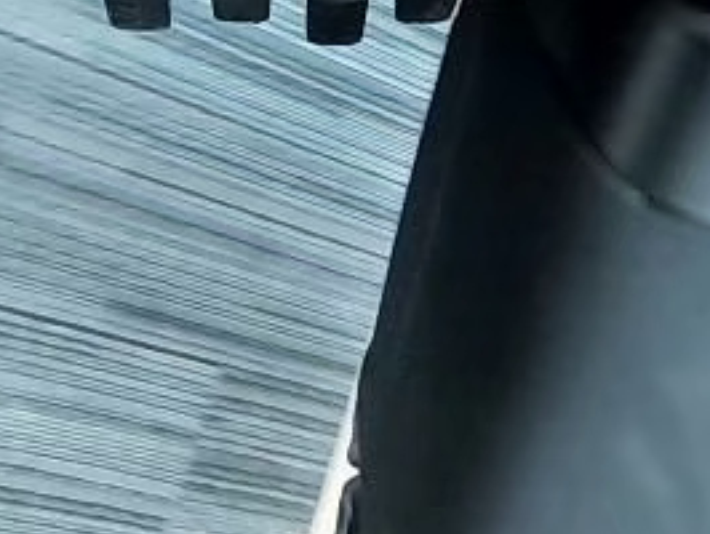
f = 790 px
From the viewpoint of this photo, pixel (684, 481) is 61 millimetres away.
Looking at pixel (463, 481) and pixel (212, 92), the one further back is pixel (212, 92).
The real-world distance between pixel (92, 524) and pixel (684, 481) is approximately 600 millimetres.
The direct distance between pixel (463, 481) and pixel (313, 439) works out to 606 millimetres.
